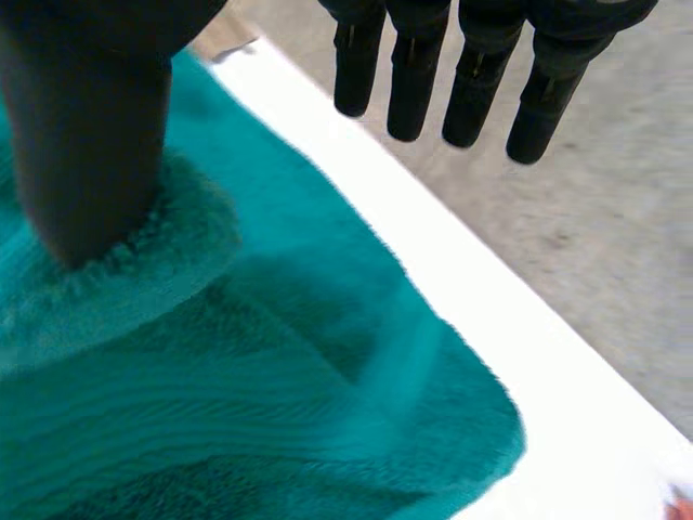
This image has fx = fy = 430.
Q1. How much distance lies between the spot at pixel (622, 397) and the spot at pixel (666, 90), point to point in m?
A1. 0.353 metres

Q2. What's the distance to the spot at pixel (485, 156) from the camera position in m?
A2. 0.601 metres

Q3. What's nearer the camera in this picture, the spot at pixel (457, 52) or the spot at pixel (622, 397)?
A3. The spot at pixel (622, 397)

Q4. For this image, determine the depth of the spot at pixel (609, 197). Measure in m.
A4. 0.528 metres

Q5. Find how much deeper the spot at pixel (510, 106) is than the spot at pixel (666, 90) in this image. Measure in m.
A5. 0.091 metres

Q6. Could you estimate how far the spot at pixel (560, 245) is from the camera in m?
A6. 0.565 metres

